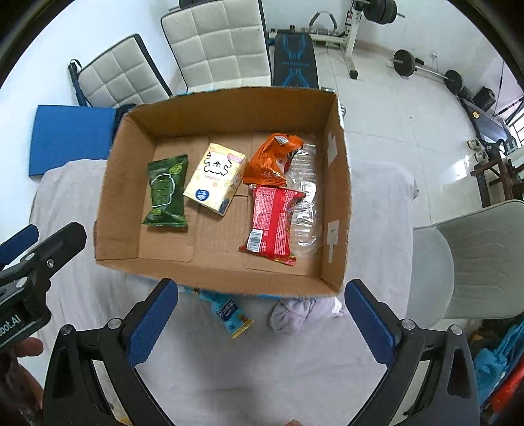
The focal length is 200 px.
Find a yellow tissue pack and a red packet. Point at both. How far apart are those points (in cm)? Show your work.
Yellow tissue pack: pixel (215, 179), depth: about 27.9 cm
Red packet: pixel (270, 223), depth: about 27.3 cm
Difference across the image: about 10.1 cm
Depth difference = 27.9 - 27.3 = 0.6 cm
Distance = sqrt(difference across the image^2 + depth difference^2) = sqrt(10.1^2 + 0.6^2) = 10.1 cm
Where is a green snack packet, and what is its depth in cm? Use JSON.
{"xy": [165, 192], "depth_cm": 28.9}
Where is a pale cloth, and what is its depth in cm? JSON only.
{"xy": [377, 229], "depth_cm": 29.2}
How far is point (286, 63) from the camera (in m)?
1.04
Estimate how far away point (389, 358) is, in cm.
5.2
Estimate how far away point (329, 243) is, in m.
0.25
